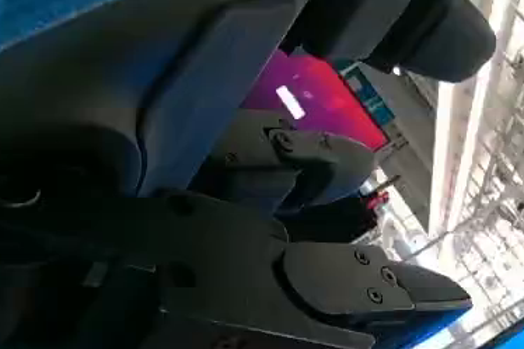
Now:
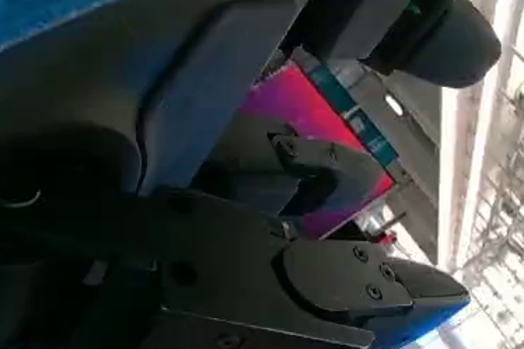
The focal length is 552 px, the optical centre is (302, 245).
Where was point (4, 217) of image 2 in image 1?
on the gripper
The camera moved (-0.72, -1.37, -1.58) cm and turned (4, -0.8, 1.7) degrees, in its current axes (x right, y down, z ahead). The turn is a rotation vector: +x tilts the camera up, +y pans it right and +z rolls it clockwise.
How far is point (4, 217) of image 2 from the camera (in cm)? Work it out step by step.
Match in image 1: it moves with the camera, so can't triangulate
Depth by eye ≈ 5.8 cm
